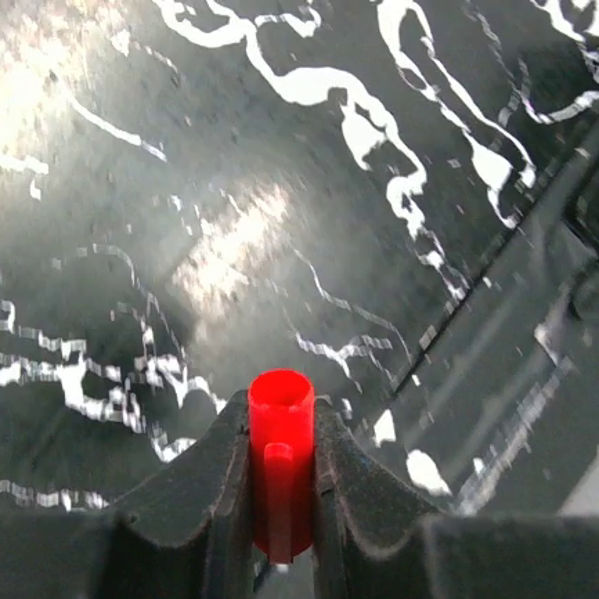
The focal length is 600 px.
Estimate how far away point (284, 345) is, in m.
0.236
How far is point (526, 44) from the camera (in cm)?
24.7
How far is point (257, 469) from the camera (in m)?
0.107
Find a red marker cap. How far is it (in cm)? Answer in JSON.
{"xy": [280, 388], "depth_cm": 10.7}
